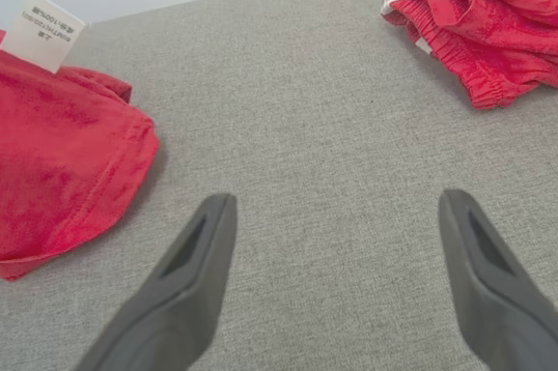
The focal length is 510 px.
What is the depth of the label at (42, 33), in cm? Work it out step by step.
Actual span ≈ 2.9 cm
Endpoints: (27, 60), (59, 6)
Apparent span = √((59 − 27)² + (60 − 6)²) = 63 px
Distance from the camera = focal length × actual span ÷ apparent span = 510 × 2.9 ÷ 63 = 23.5 cm
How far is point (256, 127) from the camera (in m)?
0.285
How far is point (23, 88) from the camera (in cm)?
23.2
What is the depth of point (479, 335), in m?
0.085
